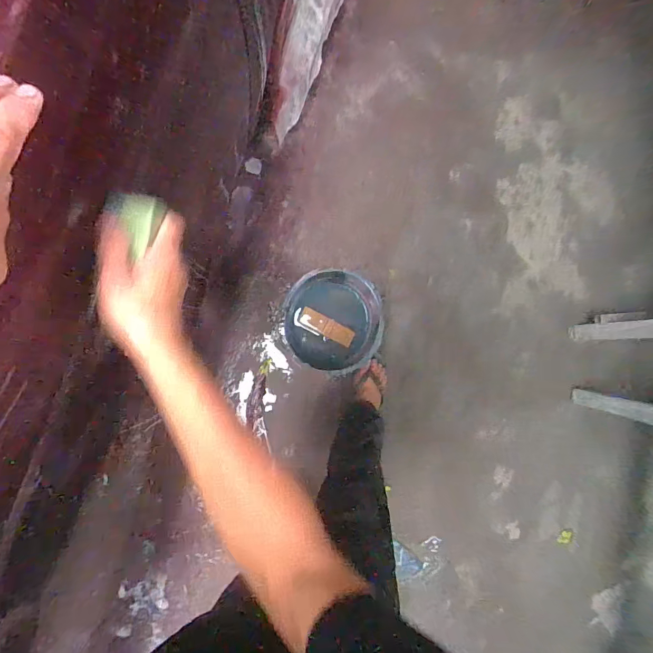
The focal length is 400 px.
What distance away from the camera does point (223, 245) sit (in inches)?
47.16

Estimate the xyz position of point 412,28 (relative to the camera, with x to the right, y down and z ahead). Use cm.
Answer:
(26.3, -91.3, 123.1)

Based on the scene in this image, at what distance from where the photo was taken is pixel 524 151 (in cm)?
117.5

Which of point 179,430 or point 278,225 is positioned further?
point 278,225

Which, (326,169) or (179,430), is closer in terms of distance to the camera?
(179,430)

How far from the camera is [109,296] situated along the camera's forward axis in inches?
14.50

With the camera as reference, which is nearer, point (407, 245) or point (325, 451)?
point (325, 451)

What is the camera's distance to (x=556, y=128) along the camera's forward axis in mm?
1129

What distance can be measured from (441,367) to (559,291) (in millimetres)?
444

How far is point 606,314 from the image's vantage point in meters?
1.069

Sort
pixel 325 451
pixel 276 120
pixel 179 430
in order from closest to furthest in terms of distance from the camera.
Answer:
pixel 179 430 < pixel 276 120 < pixel 325 451

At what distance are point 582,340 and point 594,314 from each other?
8.7cm

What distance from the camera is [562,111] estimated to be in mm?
1112

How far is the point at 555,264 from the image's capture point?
121.3 cm

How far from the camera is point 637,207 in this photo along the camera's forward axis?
37.81 inches

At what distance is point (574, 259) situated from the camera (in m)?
1.151

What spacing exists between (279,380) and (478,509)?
71.8cm

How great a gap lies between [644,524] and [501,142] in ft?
3.584

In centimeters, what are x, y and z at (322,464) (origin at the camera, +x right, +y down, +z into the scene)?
(-1.1, 39.0, 113.0)

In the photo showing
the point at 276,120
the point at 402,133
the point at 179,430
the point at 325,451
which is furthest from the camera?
the point at 402,133

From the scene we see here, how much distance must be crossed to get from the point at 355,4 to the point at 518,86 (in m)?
0.535

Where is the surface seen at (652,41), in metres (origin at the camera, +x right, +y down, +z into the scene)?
(0.747, -0.652, 0.920)

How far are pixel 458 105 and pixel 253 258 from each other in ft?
2.600
